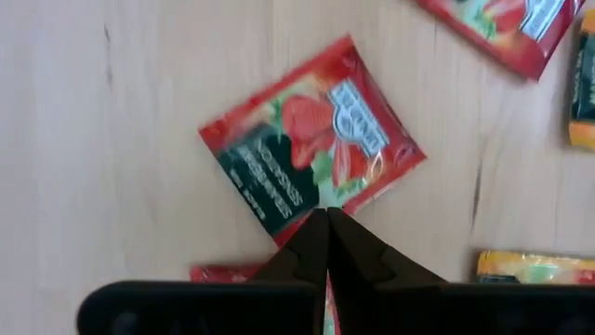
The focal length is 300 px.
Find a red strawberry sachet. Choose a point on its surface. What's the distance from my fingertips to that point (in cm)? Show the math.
Where the fingertips would meet: pixel (328, 223), depth ≈ 11.0 cm
Red strawberry sachet: pixel (312, 147), depth ≈ 12.7 cm
Ahead = object depth − fingertip depth = 12.7 − 11.0 = 1.7 cm
Right of the fingertips ≈ -0.5 cm
Down from the fingertips ≈ -2.9 cm
Distance = √(ahead² + right² + down²) = √(1.7² + (-0.5)² + (-2.9)²) = 3.4 cm
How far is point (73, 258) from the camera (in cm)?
12.2
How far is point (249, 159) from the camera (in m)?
0.125
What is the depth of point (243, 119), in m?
0.125
